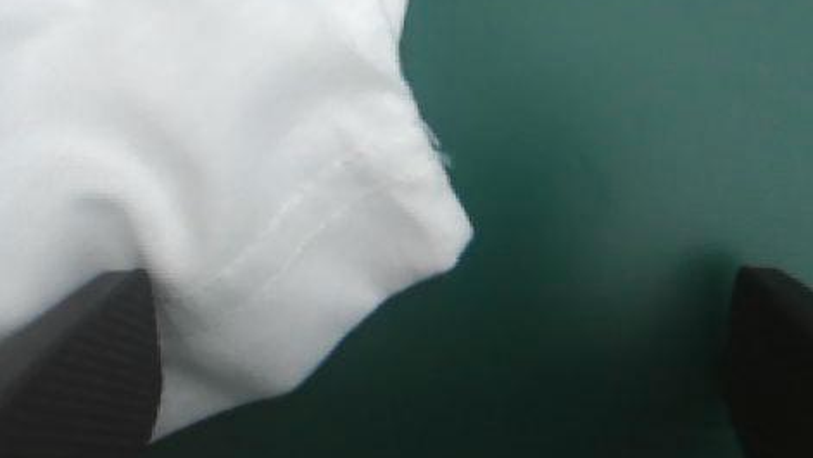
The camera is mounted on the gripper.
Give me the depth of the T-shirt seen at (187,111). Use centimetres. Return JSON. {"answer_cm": 12.2}
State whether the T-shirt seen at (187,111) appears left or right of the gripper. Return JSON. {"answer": "left"}
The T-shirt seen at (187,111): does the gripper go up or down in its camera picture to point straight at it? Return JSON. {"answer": "up"}
